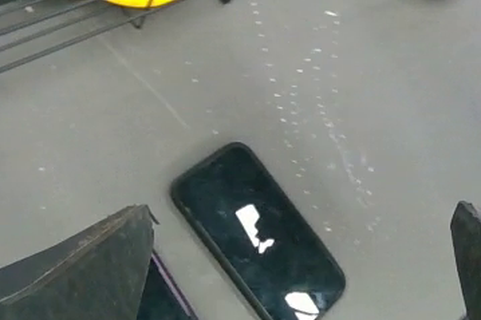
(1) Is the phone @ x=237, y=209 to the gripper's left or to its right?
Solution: Left.
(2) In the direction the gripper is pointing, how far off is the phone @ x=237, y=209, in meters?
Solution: 0.143 meters.
